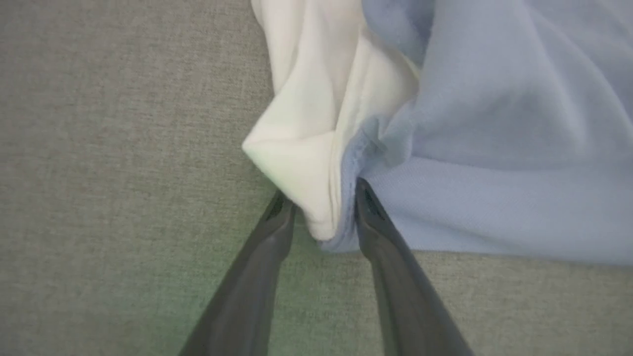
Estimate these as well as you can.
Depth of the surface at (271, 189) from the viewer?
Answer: 10.4cm
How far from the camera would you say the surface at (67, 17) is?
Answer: 10.8cm
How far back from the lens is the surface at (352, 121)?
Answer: 10.3cm
